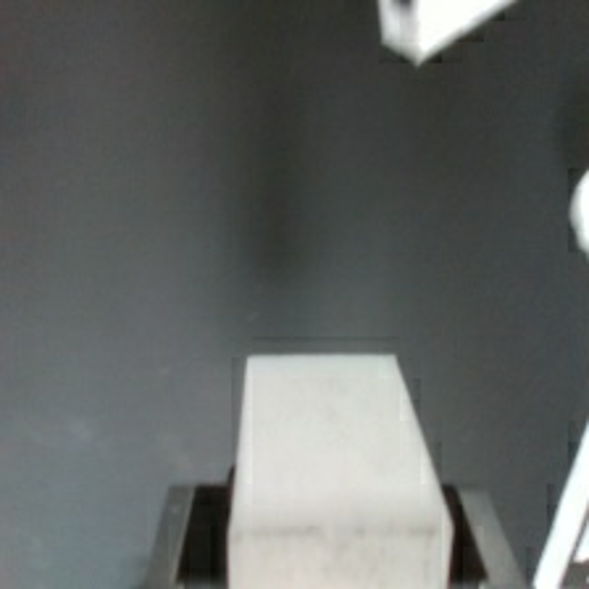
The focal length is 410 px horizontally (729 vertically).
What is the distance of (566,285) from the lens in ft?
0.512

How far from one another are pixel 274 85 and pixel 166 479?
91mm

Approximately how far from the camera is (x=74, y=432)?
147mm

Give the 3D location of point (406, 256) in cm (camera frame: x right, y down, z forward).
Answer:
(3.8, -0.7, 14.7)

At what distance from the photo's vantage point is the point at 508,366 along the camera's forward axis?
0.530ft

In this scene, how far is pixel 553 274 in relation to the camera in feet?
0.507

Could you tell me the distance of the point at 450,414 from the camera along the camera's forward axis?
0.163m

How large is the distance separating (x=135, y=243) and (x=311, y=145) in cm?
6.0

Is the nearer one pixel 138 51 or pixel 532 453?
pixel 138 51

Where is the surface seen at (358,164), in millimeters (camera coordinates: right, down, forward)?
(20, -23, 137)

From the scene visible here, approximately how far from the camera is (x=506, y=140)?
0.141 metres

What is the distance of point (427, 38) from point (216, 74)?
61mm

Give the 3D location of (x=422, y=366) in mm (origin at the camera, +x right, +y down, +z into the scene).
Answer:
(47, 16, 157)

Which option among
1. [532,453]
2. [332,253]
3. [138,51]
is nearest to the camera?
[138,51]

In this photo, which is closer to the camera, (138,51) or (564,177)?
(138,51)

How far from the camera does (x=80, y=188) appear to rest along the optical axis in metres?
0.129

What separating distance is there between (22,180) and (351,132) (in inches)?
4.01

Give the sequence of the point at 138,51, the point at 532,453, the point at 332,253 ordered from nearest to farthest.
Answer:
the point at 138,51 → the point at 332,253 → the point at 532,453

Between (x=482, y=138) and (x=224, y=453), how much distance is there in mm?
111

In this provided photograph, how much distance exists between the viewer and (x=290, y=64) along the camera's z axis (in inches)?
5.04

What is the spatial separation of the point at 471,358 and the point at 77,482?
0.149 meters

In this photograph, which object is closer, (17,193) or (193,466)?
(17,193)

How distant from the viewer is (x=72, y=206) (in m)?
0.130
